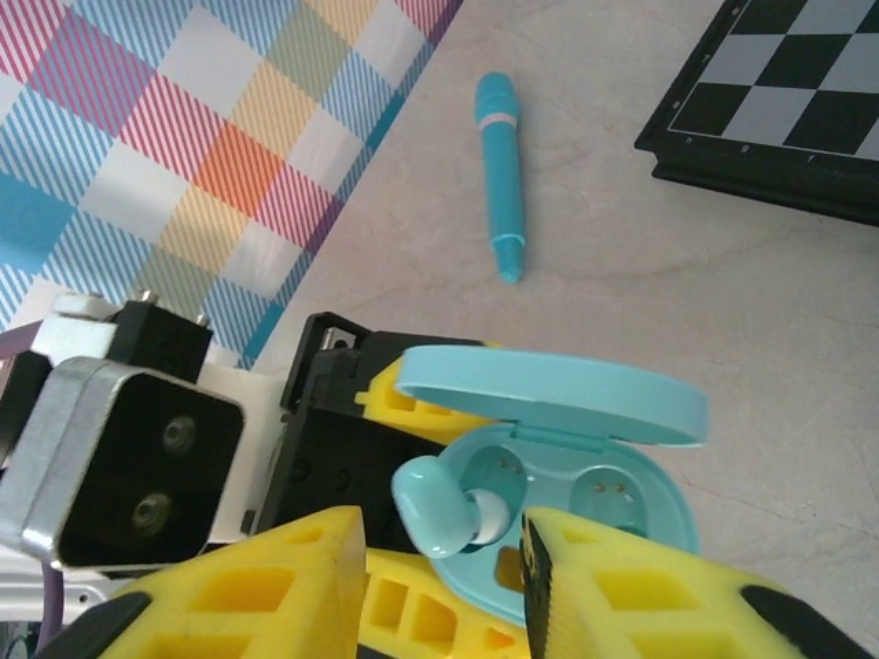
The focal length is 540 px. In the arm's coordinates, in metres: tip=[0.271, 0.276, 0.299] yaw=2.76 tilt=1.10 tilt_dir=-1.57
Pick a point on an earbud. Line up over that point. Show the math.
Earbud: pixel (440, 501)
Spot straight below the gripper: (752, 602)
Gap right in the picture: about -0.008 m
Gap up in the picture: about 0.009 m
Picture right, in the arm's axes = (cos(yaw), sin(yaw)) = (cos(2.76), sin(2.76)) = (-0.928, 0.372)
Picture up, in the arm's axes = (-sin(yaw), cos(yaw)) = (-0.372, -0.928)
Move = gap right * picture right + gap up * picture up = -0.008 * (-0.928, 0.372) + 0.009 * (-0.372, -0.928) = (0.004, -0.011) m
Target = tip + move = (0.271, 0.276) + (0.004, -0.011) = (0.275, 0.265) m
Length of the move = sqrt(0.004^2 + (-0.011)^2) = 0.012 m
Lined up before moving (within 0.02 m)? 0.012 < 0.02, so yes
